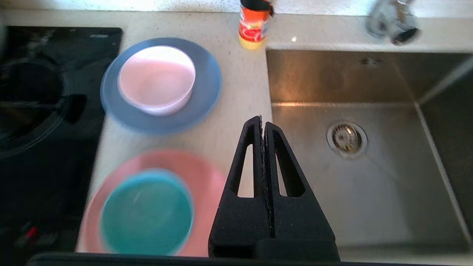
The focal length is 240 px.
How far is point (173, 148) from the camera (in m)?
0.366
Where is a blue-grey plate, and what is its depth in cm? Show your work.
Position in the image: (145, 123)
Edge pixels: (102, 81), (220, 90)
Apparent span = sqrt((220 - 102)**2 + (90 - 81)**2) = 118 px
True span ~ 18.4 cm
Depth = focal length * true span / apparent span = 240 * 18.4 / 118 = 37.4 cm
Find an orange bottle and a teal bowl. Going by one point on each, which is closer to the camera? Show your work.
Orange bottle: at (255, 12), depth ~ 39.0 cm
Teal bowl: at (146, 219), depth ~ 31.7 cm
Comparison: 31.7 < 39.0
Answer: teal bowl
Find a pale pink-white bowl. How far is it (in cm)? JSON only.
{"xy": [156, 75], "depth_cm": 39.3}
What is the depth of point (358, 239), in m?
0.553
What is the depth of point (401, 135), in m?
0.675
